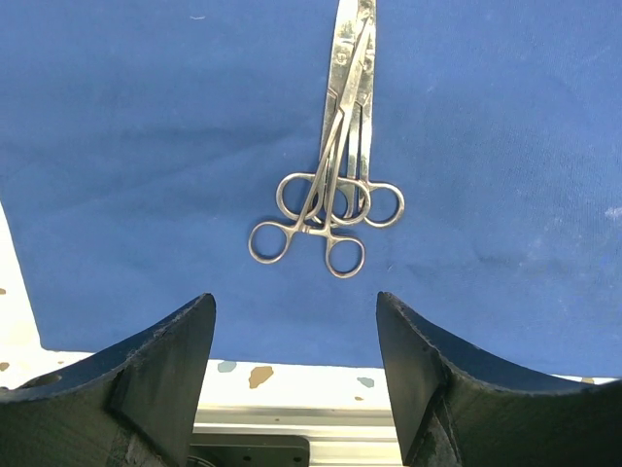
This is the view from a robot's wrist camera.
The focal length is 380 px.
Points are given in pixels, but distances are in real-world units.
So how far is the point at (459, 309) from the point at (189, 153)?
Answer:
19.6 cm
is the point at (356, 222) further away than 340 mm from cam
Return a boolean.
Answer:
False
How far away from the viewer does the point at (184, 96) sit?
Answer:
19.5 cm
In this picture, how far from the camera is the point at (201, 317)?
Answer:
12.8 cm
